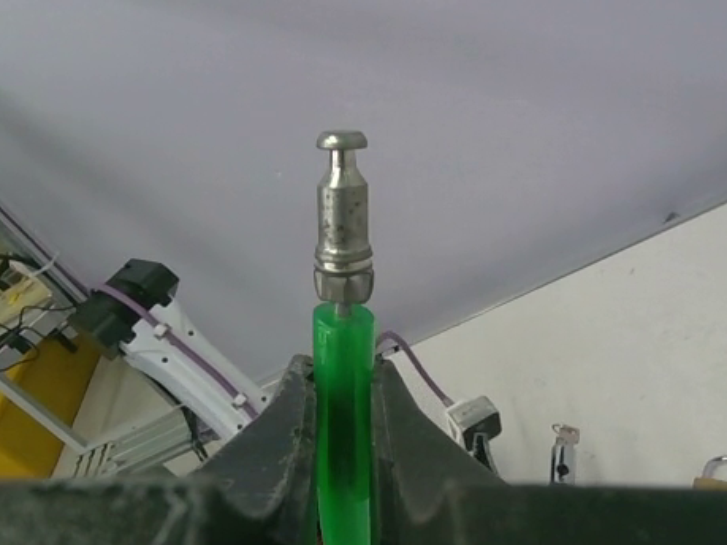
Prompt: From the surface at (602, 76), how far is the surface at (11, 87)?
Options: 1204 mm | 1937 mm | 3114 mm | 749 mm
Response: 749 mm

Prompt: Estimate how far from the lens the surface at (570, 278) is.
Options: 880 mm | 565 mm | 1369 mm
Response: 880 mm

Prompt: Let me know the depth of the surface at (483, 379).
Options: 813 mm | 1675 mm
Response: 813 mm

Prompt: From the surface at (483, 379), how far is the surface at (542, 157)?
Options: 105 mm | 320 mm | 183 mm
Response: 320 mm

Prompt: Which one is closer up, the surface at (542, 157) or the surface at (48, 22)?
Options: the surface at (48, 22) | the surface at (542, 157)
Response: the surface at (48, 22)

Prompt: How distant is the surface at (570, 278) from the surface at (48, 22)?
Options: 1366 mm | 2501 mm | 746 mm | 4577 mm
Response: 746 mm

